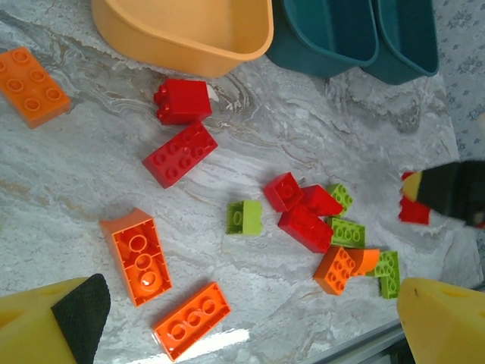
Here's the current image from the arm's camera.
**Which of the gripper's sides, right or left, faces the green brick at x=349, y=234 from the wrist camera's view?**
right

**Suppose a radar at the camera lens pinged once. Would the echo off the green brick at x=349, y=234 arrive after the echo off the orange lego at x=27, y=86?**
yes

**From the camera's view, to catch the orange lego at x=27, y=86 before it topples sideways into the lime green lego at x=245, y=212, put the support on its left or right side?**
right

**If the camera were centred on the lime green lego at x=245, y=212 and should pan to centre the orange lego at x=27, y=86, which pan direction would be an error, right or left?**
right

